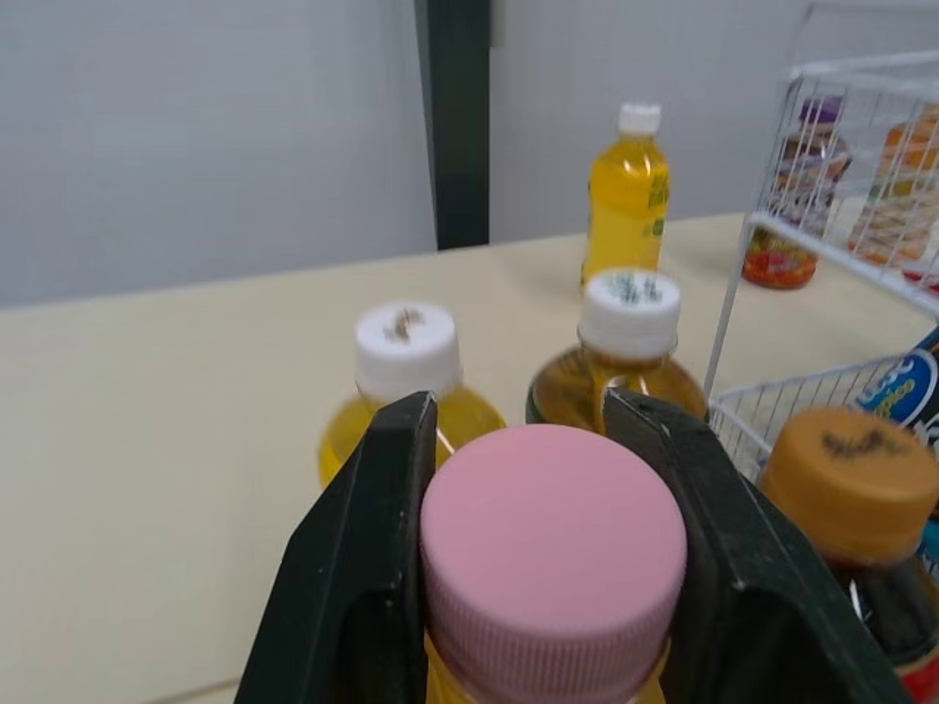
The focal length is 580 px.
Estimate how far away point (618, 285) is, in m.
0.174
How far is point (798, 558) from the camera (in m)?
0.061
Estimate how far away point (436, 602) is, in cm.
6.5
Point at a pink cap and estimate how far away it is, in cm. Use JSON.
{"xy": [553, 555], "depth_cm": 6.4}
